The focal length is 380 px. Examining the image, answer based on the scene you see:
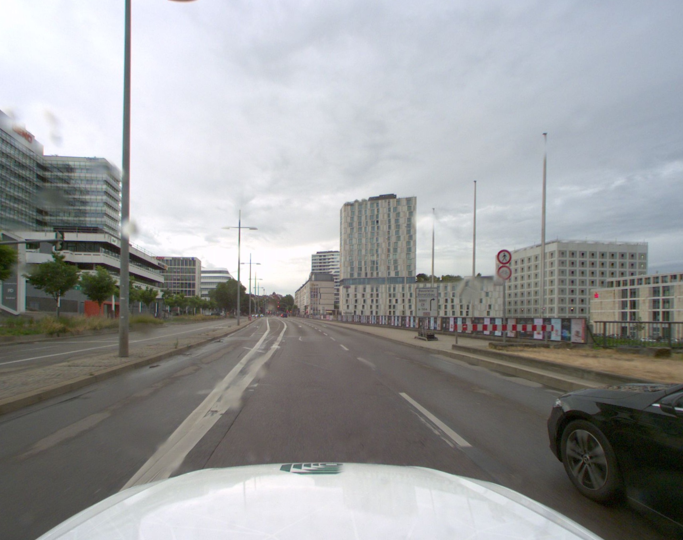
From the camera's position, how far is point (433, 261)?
2904 cm

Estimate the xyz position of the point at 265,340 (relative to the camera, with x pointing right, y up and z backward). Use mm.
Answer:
(-4475, -4056, -22009)

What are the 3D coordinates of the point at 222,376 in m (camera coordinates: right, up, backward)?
(-2.93, -2.59, -9.04)

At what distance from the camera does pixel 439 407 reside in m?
6.05

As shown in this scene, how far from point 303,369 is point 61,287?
27683 mm

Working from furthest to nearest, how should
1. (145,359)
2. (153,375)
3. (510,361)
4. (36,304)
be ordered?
(36,304), (145,359), (510,361), (153,375)

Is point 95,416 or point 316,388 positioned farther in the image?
point 316,388

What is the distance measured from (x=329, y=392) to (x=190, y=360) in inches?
280

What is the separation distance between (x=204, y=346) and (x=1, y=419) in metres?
12.3

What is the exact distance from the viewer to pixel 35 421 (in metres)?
5.08

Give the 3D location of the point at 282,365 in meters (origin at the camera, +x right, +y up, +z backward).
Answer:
(-1.72, -2.78, -10.96)

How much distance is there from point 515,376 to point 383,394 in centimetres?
394

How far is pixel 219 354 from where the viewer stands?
14.2 m

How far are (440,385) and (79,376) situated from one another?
25.9 feet

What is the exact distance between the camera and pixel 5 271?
20.9 metres

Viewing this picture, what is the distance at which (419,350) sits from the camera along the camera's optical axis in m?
15.4

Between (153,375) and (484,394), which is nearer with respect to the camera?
(484,394)

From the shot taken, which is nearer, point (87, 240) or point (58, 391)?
point (58, 391)

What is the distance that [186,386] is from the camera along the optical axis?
776cm

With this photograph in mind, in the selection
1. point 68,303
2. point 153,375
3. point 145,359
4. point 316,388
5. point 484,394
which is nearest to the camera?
point 484,394

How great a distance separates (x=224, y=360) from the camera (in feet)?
40.7

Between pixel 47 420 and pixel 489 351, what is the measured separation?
11.2 meters

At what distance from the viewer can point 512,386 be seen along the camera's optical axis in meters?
7.96
